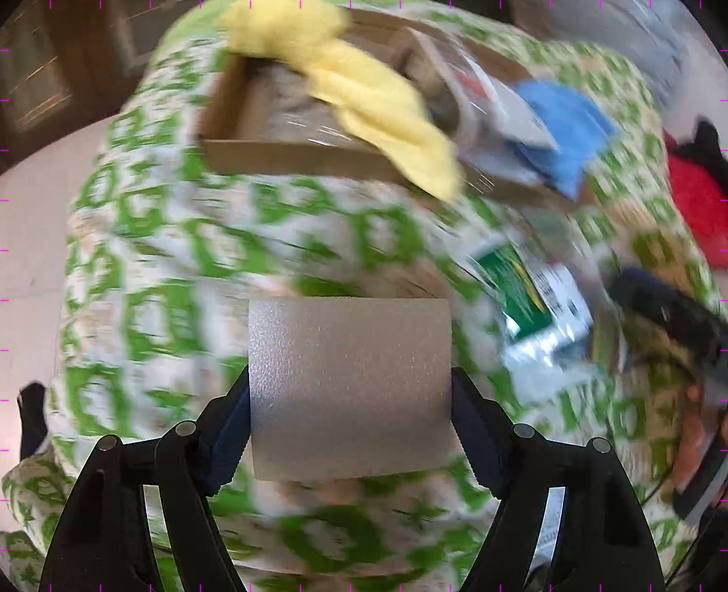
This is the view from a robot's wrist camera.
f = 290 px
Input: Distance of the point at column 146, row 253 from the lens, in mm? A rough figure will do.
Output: 120
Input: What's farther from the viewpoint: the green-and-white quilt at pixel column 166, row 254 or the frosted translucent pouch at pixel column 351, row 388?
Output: green-and-white quilt
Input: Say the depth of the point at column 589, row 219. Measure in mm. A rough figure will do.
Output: 219
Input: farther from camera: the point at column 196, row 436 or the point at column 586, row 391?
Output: point at column 586, row 391
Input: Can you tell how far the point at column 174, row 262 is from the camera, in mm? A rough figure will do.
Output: 123
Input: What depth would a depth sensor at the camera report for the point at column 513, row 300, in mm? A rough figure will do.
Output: 154
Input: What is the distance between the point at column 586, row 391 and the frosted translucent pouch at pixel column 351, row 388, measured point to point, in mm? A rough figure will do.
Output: 186
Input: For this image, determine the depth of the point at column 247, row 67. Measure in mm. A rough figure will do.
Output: 173
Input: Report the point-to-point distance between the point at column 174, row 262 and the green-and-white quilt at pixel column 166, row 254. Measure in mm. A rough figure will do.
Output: 8
